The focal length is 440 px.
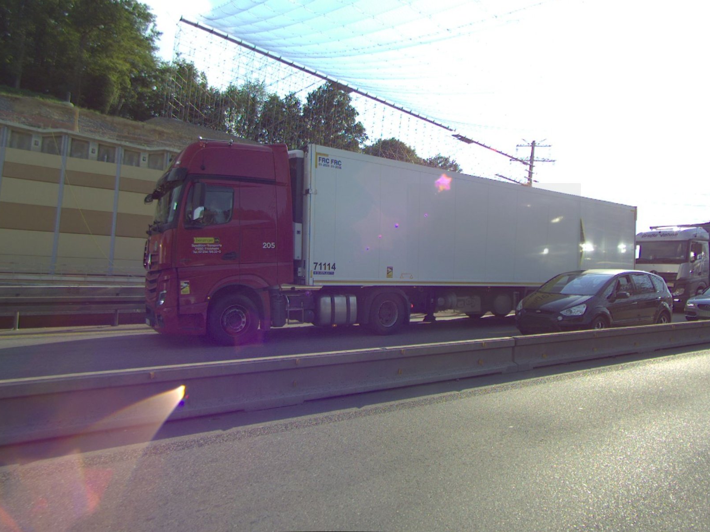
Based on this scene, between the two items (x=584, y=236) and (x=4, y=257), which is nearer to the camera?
(x=584, y=236)

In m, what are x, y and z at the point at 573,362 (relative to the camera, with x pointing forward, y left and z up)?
(7.40, -3.59, -1.54)

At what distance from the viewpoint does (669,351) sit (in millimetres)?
8701

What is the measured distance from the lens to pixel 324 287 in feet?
32.8

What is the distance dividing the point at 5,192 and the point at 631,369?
50255 millimetres

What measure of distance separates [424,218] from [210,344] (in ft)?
19.1

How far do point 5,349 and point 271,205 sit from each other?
5.12 m

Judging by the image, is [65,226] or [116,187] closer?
[65,226]

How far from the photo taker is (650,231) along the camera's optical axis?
2031cm

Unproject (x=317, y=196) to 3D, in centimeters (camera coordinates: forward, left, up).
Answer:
(922, 80, 141)

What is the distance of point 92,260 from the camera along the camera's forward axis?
4319cm

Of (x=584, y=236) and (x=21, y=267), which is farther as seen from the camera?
(x=21, y=267)

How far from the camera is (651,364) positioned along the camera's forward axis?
7.43 metres

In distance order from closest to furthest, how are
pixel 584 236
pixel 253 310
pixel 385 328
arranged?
pixel 253 310 < pixel 385 328 < pixel 584 236

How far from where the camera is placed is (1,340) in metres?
7.78

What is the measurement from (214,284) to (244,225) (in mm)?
1228

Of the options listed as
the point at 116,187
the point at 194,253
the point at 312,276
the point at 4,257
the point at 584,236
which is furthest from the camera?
the point at 116,187

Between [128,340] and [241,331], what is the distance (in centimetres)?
209

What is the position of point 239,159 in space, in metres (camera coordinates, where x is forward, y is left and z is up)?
(8.39, 2.25, 1.99)

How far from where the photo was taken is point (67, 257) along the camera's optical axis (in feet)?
138

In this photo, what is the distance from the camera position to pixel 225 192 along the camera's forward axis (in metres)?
8.51

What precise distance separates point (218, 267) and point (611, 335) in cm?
762

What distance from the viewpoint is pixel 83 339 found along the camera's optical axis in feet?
26.4
